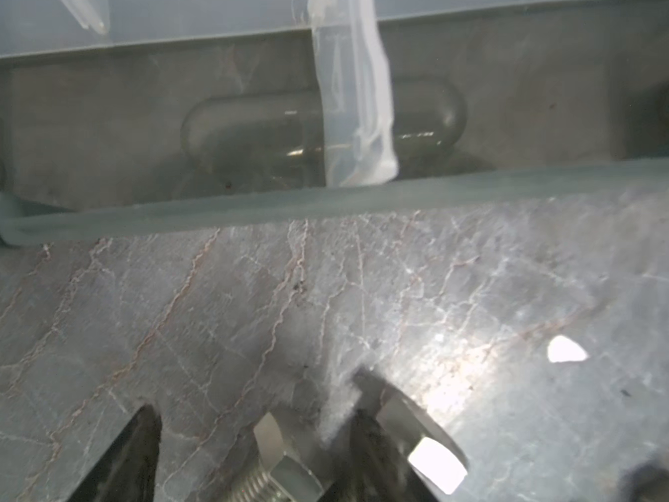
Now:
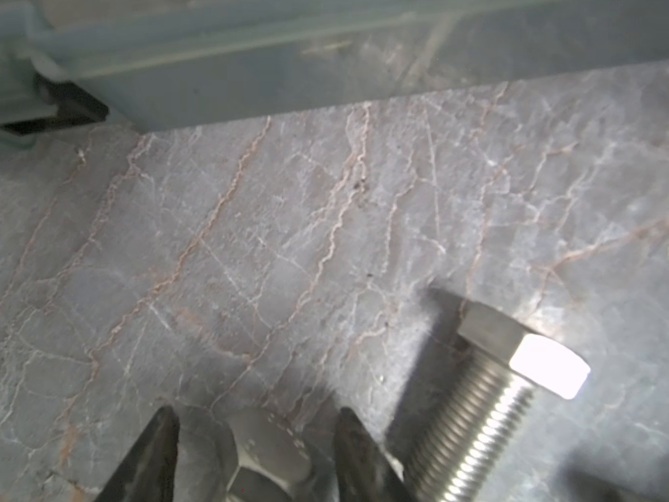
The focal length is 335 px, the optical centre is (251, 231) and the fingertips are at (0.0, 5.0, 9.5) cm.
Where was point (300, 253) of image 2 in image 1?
[245, 346]
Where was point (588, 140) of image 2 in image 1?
[486, 255]
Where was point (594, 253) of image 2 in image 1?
[489, 350]
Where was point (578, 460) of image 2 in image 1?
out of view
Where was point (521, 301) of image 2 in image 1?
[430, 390]
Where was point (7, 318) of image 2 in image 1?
out of view
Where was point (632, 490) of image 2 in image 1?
out of view
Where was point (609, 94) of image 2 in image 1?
[503, 216]
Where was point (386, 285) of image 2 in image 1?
[319, 375]
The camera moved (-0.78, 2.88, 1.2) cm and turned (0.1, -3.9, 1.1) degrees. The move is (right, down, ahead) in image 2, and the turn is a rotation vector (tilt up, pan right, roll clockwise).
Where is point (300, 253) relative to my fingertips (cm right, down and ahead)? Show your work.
Same point in image 1: (245, 346)
Lens distortion: small, but non-square pixels can throw off triangulation
Depth by eye ≈ 9.6 cm
Right of the camera = (x - centre x) · depth / focal length = (300 - 251) · 9.6 / 335 = 1.4 cm
Down from the camera = (y - centre y) · depth / focal length = (253 - 231) · 9.6 / 335 = 0.6 cm
From the fingertips = (right, down, depth) - fingertips = (1.4, 0.6, 9.6) - (0.0, 5.0, 9.5) = (1.4, -4.4, 0.1) cm
Between the fingers? no
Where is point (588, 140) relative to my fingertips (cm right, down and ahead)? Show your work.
Same point in image 1: (486, 255)
Lens distortion: small
Without the rotation = (486, 255) rotated by (-0.1, 3.9, -1.1) degrees = (522, 252)
Disparity in y = 252 - 140 = 112 px
Pixels from centre = 252 - 231 = 21 px
Depth = (focal length · move down - pixels from centre · move ahead) / disparity = (335 · 2.88 - 21 · 1.2) / 112 = (964.8 - 25.2) / 112 = 939.6 / 112 = 8.4 cm
Right of the camera ≈ 8.4 cm
Down from the camera ≈ -2.1 cm
From the fingertips = (right, down, depth) - fingertips = (8.4, -2.1, 8.4) - (0.0, 5.0, 9.5) = (8.4, -7.1, -1.1) cm
Between the fingers? no
